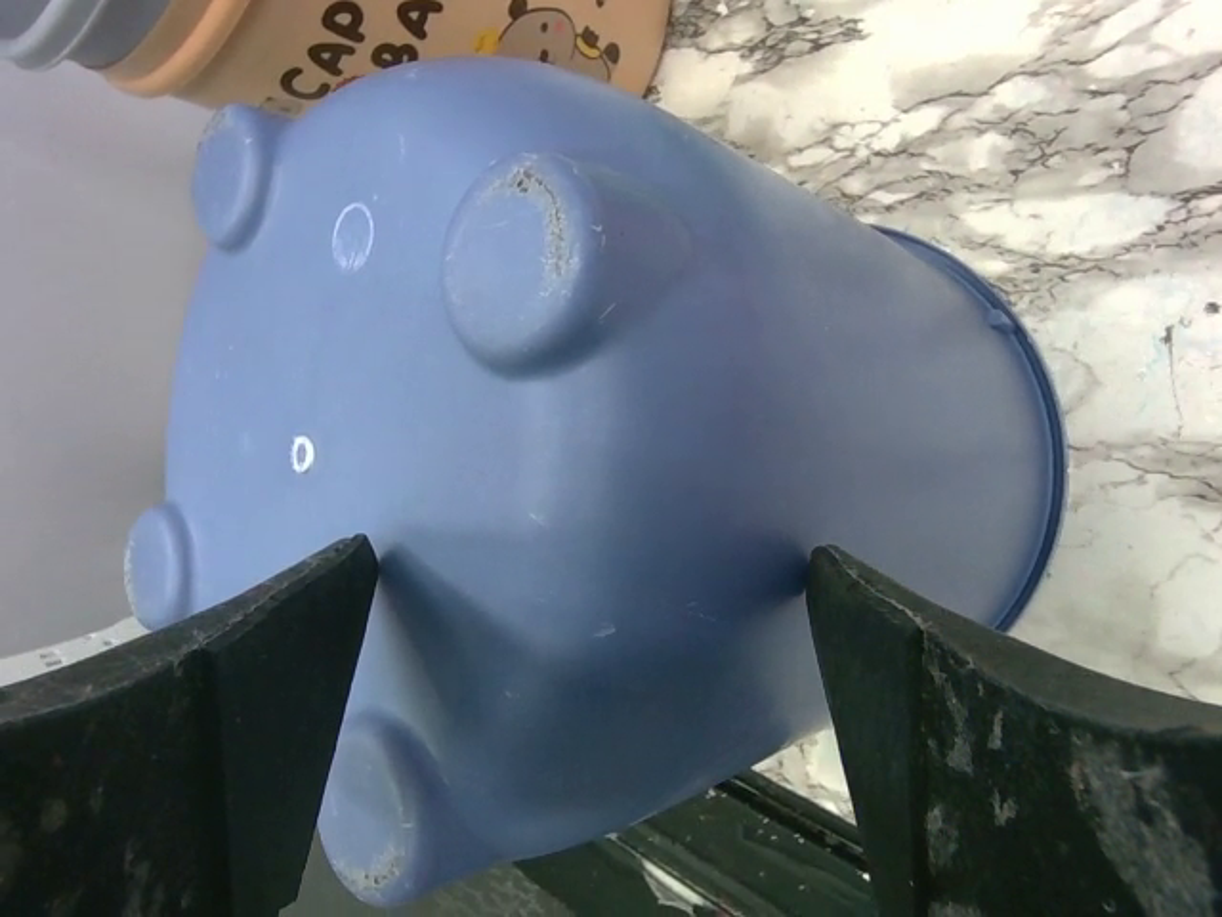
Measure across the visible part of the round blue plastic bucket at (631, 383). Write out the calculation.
True size ≈ 17.4 cm
Edge pixels: (368, 78), (742, 771)
Apparent size = sqrt((742 - 368)^2 + (771 - 78)^2) = 787 px
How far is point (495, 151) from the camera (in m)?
0.142
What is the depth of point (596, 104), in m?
0.149
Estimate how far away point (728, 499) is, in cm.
13.8
